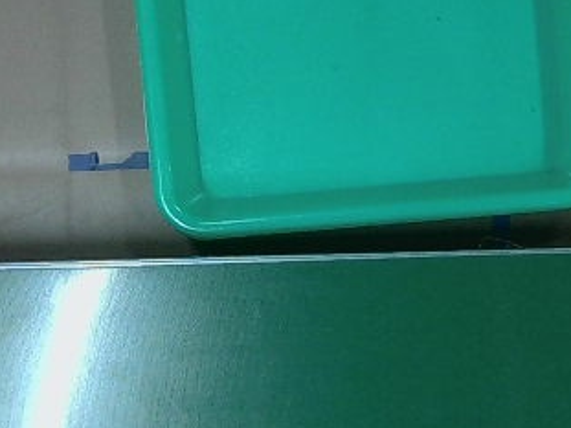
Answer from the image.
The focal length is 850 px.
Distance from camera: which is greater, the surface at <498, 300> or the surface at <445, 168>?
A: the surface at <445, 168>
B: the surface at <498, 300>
A
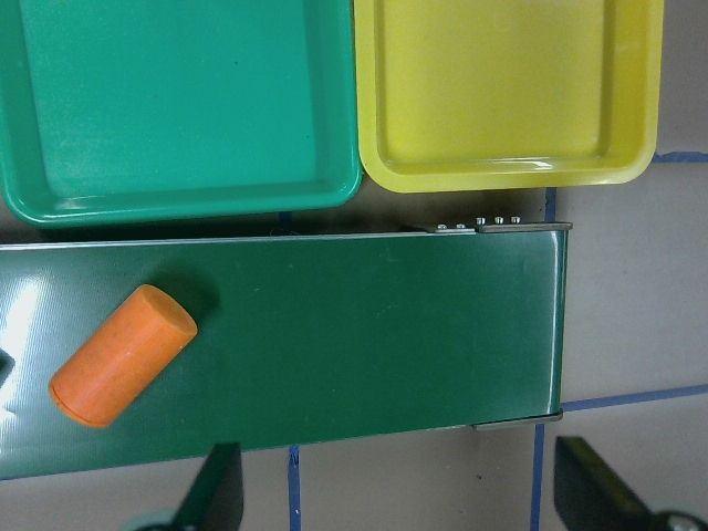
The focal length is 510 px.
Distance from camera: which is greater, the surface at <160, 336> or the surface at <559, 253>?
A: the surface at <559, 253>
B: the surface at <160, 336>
A
